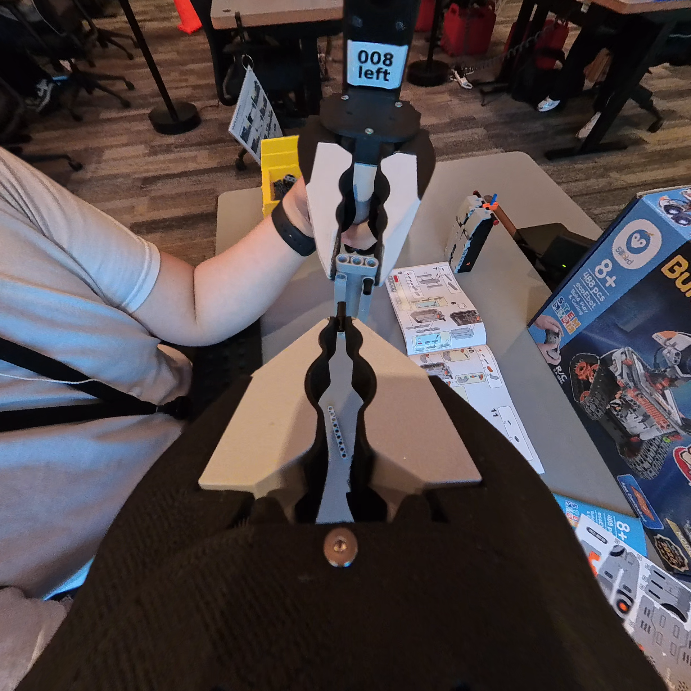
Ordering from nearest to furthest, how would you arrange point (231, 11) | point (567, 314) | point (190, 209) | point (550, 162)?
point (567, 314)
point (231, 11)
point (190, 209)
point (550, 162)

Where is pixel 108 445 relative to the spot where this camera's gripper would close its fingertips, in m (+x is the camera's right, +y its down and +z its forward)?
(-0.229, 0.111, 0.129)

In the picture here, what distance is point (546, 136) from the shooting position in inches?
83.30

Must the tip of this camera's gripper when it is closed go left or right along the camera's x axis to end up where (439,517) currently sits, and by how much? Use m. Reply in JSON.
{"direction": "right", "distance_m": 0.021}

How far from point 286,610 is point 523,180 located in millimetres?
857

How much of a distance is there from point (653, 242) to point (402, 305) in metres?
0.289

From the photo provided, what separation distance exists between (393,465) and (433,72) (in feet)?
11.725

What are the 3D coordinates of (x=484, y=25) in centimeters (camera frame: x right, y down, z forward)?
(132.7, -304.6, 275.8)

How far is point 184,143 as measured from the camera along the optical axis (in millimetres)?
2188

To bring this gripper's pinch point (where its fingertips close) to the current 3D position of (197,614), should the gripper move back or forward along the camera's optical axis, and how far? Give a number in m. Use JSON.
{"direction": "back", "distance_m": 0.110}

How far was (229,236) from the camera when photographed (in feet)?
1.952

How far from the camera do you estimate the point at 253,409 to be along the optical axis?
0.272 ft

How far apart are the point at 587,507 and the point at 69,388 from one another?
55.7 centimetres

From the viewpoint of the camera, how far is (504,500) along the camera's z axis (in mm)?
61

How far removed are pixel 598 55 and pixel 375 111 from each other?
3.329 m

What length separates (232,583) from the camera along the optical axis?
4.6cm

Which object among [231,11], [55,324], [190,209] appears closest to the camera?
[55,324]

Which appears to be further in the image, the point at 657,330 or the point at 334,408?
the point at 334,408

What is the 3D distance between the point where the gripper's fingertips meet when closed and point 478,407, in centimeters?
32.1

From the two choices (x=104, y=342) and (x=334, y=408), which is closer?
(x=104, y=342)

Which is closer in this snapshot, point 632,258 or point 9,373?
point 9,373

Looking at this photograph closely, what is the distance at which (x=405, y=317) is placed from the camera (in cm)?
46.1

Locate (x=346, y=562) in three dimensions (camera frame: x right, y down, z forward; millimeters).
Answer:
(0, 38, 51)

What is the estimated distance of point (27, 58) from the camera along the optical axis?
7.389ft

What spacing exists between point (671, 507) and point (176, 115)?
3.153 meters

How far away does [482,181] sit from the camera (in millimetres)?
667

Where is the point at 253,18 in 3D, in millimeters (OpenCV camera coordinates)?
(-360, -1276, 1130)
